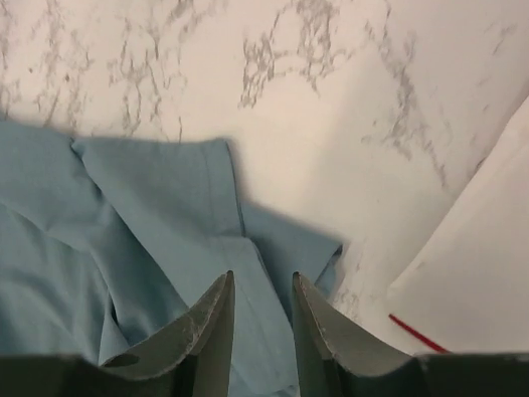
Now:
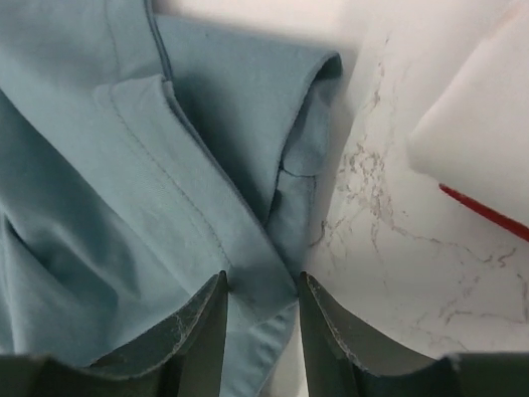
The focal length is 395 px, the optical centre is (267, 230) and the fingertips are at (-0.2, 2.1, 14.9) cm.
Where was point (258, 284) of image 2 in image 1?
[283, 362]
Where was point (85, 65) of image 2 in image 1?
[193, 221]
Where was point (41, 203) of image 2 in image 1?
[138, 299]
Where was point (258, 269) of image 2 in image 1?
[287, 355]
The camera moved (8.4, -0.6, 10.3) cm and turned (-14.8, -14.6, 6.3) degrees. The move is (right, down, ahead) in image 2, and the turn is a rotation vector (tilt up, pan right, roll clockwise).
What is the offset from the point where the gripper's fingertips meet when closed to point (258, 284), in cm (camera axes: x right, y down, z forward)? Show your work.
Match in image 1: (283, 362)
Lens distortion: small
Corrected for the turn = (283, 362) rotated by (14.8, 14.6, -6.3) degrees = (393, 251)
Disparity in x = 393 − 258 = 135 px
Pixels from centre = 393 − 267 = 126 px
Depth = (focal length × move right − pixels from centre × move ahead) ÷ disparity = (395 × 8.4 − 126 × 10.3) ÷ 135 = (3318 − 1297.8) ÷ 135 = 2020.2 ÷ 135 = 15.0 cm
Right of the camera = (x − centre x) × depth ÷ focal length = (258 − 267) × 15.0 ÷ 395 = -0.3 cm
Down from the camera = (y − centre y) × depth ÷ focal length = (284 − 230) × 15.0 ÷ 395 = 2.1 cm
From the fingertips = (right, down, depth) − fingertips = (-0.3, 2.1, 15.0) − (-0.2, 2.1, 14.9) = (-0.1, 0.0, 0.1) cm
If I closed now, would that point be between the fingertips? yes
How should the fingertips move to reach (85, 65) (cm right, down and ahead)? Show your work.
Match in image 1: (193, 221)
Lens distortion: small
Corrected for the turn = (193, 221) rotated by (14.8, 14.6, -6.3) degrees = (288, 119)
Disparity in x = 288 − 85 = 203 px
Pixels from centre = 288 − 267 = 21 px
Depth = (focal length × move right − pixels from centre × move ahead) ÷ disparity = (395 × 8.4 − 21 × 10.3) ÷ 203 = (3318 − 216.3) ÷ 203 = 3101.7 ÷ 203 = 15.3 cm
Right of the camera = (x − centre x) × depth ÷ focal length = (85 − 267) × 15.3 ÷ 395 = -7.0 cm
Down from the camera = (y − centre y) × depth ÷ focal length = (65 − 230) × 15.3 ÷ 395 = -6.4 cm
From the fingertips = (right, down, depth) − fingertips = (-7.0, -6.4, 15.3) − (-0.2, 2.1, 14.9) = (-6.8, -8.5, 0.4) cm
If I closed now, would that point be between the fingertips? no
